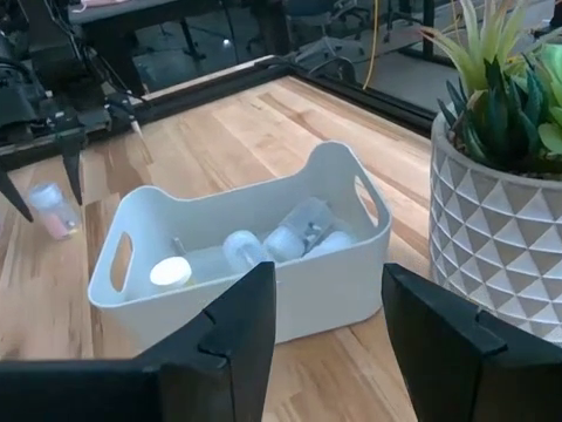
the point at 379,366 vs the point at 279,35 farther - The point at 279,35
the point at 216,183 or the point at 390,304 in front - The point at 390,304
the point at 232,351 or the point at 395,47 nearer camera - The point at 232,351
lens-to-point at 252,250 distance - 12.4 inches
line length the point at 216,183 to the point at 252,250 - 7.7 inches
